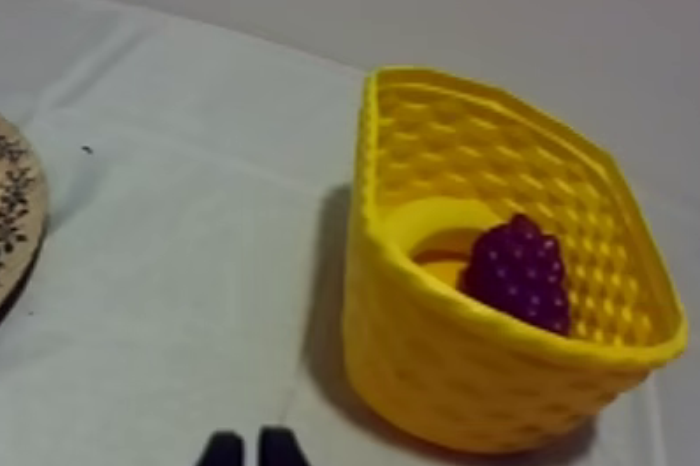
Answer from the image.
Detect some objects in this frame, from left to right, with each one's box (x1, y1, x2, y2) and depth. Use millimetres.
yellow plastic basket: [343, 67, 688, 454], 281 mm
purple grape bunch: [463, 215, 570, 336], 369 mm

